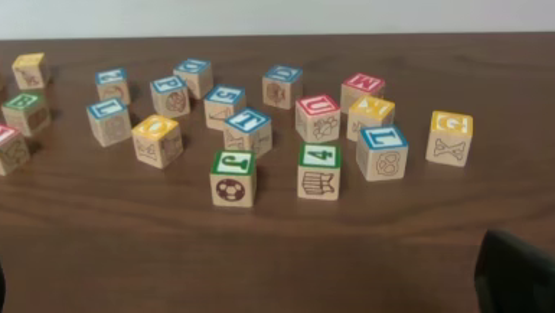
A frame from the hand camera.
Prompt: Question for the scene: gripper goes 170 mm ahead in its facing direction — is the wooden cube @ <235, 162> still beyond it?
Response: yep

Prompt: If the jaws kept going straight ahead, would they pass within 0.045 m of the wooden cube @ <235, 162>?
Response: nope

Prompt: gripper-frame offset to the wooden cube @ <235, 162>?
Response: right by 3 mm, down by 108 mm and forward by 228 mm

